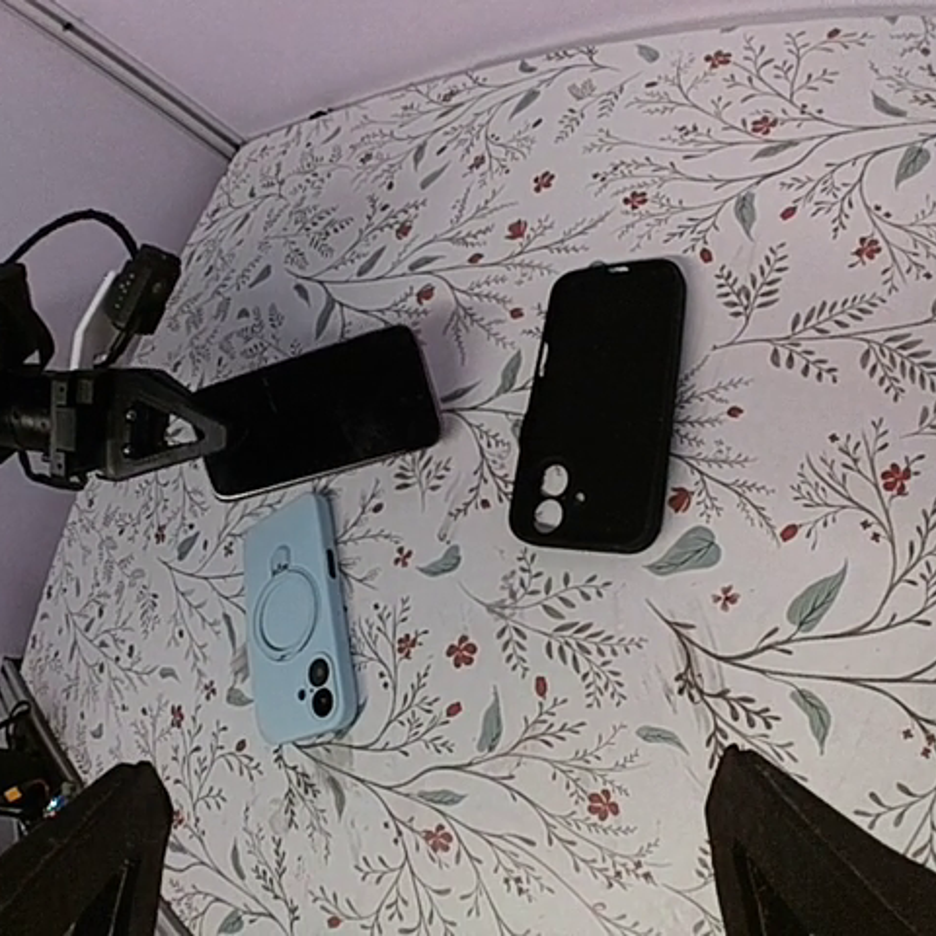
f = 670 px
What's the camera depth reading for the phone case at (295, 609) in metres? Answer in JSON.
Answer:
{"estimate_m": 0.387}
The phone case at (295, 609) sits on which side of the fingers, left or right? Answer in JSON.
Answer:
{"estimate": "left"}
